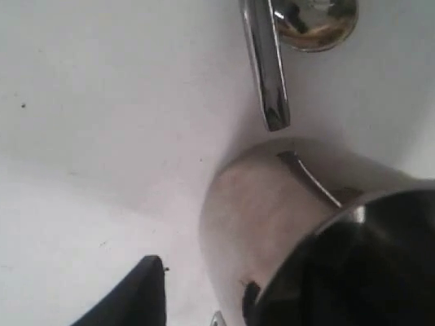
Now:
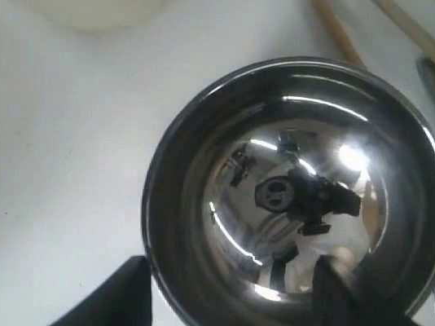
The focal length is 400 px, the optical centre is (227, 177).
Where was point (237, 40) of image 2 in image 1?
out of view
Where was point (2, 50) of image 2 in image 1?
out of view
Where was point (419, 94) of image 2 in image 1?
out of view
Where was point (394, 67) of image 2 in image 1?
out of view
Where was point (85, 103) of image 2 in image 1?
out of view
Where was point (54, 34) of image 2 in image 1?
out of view
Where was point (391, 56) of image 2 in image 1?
out of view
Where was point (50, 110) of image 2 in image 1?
out of view
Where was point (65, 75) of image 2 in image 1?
out of view
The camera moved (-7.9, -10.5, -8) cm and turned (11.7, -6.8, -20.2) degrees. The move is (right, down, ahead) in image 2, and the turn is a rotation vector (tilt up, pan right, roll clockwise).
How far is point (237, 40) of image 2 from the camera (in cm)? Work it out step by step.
Match in image 1: out of view, so can't triangulate
Depth by eye ≈ 20.6 cm
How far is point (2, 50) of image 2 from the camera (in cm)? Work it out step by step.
Match in image 1: out of view, so can't triangulate
Depth by eye ≈ 20.1 cm
